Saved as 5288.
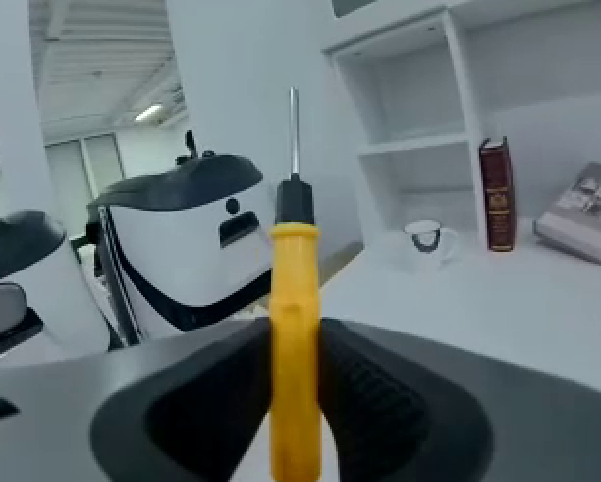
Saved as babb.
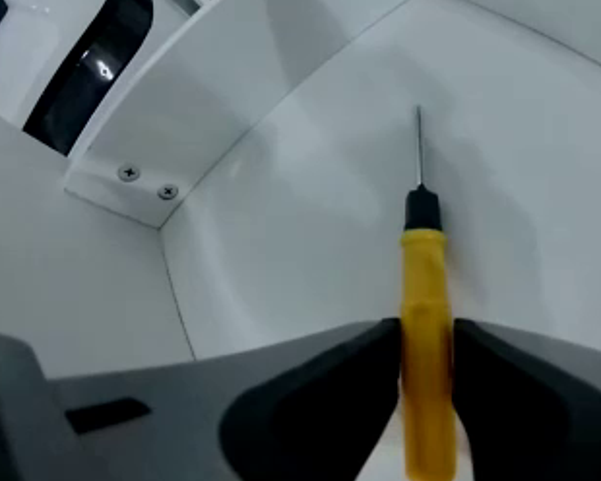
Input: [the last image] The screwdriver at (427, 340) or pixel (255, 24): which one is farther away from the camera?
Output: pixel (255, 24)
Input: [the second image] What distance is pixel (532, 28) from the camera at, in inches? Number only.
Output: 3.8
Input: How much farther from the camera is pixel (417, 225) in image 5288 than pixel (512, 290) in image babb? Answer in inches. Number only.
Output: 19.5
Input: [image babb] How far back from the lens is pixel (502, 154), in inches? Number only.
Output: 4.1
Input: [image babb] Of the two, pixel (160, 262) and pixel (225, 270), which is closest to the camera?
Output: pixel (225, 270)
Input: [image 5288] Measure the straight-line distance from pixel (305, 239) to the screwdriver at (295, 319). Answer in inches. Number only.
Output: 1.2
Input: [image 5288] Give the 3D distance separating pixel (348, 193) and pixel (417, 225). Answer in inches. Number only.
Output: 19.3
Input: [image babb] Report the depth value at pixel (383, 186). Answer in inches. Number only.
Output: 5.5
